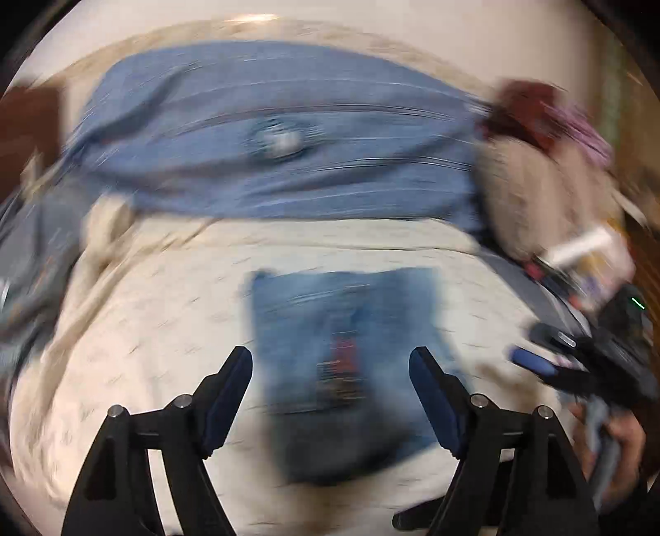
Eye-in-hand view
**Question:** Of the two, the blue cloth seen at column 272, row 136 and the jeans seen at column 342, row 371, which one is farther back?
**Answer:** The blue cloth

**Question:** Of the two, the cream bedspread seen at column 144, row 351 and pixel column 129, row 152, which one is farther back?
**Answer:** Pixel column 129, row 152

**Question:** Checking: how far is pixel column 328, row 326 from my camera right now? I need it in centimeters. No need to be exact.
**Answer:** 22 cm

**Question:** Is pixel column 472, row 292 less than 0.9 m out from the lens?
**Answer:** Yes

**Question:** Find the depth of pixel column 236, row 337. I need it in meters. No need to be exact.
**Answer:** 0.25 m

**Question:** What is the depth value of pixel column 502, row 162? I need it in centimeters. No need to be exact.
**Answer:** 44 cm

